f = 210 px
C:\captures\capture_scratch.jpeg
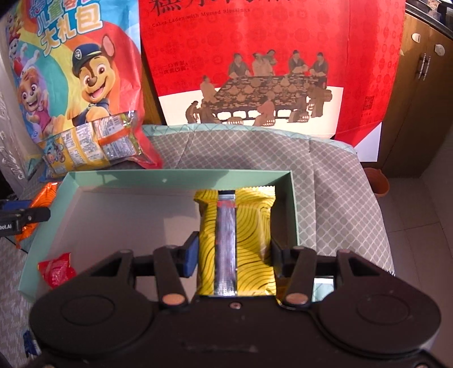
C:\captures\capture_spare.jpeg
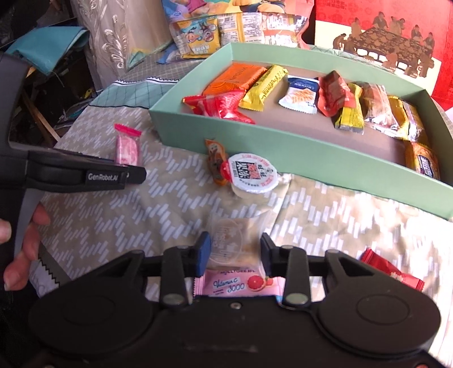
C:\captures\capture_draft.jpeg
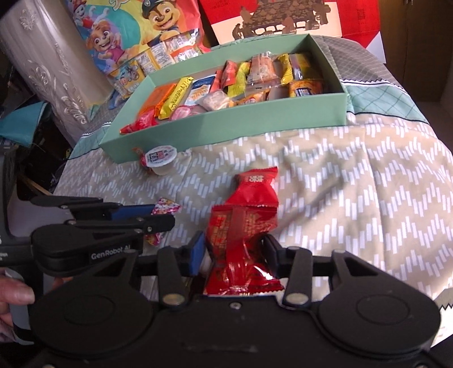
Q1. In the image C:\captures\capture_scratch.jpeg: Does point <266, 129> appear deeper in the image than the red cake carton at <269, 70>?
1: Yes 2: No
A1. 1

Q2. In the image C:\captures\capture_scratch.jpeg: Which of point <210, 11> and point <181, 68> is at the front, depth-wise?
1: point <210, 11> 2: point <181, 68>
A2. 1

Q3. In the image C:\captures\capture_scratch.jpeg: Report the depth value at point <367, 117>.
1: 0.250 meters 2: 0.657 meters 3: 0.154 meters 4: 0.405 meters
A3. 4

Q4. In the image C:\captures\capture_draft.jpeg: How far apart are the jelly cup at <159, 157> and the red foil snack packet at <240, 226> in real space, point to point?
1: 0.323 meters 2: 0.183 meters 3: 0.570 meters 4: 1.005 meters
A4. 2

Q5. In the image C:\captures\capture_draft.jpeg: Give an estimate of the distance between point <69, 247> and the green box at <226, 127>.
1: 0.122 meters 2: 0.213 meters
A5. 2

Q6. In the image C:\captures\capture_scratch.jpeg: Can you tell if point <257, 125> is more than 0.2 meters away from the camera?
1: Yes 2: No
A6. 1

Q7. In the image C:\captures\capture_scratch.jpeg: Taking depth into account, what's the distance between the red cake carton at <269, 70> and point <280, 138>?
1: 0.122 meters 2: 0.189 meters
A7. 1

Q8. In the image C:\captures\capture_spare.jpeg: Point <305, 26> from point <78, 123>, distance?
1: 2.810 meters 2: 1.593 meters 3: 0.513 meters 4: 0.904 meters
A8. 3

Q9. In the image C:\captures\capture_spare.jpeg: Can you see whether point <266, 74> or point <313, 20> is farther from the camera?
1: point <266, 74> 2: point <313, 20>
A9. 2

